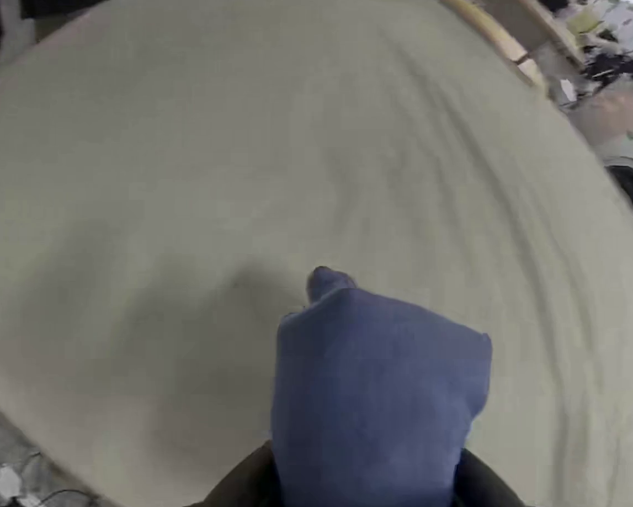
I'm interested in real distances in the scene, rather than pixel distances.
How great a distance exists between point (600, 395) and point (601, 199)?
529 mm

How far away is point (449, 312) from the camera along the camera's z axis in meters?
0.249

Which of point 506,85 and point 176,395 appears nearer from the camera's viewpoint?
point 176,395

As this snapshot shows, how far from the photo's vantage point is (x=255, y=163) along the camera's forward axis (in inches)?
9.21

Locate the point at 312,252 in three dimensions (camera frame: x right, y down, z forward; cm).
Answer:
(-0.3, -0.1, 22.4)

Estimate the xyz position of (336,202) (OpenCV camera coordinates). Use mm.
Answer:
(15, -40, 247)

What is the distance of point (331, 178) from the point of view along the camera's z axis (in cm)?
25.3

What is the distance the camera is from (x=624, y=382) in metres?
0.343

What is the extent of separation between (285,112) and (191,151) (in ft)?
0.295

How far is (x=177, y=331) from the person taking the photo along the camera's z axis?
0.581 feet

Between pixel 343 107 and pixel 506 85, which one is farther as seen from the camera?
pixel 506 85

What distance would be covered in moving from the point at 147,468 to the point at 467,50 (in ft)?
2.514

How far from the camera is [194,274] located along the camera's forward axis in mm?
192

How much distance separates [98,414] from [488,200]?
405mm

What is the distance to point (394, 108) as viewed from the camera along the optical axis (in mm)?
319

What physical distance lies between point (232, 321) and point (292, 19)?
354mm

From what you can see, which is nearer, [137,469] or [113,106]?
[137,469]

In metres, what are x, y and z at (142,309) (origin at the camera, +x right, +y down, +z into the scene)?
(-0.107, 0.031, 0.174)

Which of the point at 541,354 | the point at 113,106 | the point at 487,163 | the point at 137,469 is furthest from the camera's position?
the point at 487,163

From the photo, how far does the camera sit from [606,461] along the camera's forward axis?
0.883 ft

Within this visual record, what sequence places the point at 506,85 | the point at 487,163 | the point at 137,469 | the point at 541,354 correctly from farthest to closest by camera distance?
1. the point at 506,85
2. the point at 487,163
3. the point at 541,354
4. the point at 137,469

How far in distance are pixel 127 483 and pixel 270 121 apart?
282 mm

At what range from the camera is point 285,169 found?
0.241 metres
